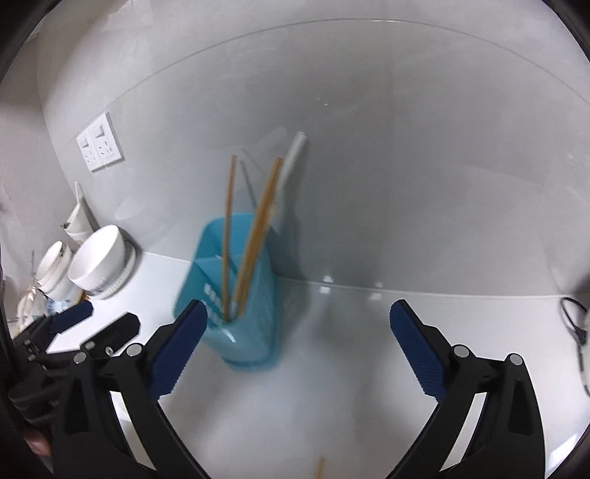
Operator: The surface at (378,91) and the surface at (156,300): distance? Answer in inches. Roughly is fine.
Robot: 18
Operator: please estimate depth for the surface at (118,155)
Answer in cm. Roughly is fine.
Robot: 26
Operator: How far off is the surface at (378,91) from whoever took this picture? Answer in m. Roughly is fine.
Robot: 0.15
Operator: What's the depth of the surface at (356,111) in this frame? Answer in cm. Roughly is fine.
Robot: 16
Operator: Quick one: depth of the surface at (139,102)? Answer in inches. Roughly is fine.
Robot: 8
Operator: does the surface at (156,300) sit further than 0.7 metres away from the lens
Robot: No.
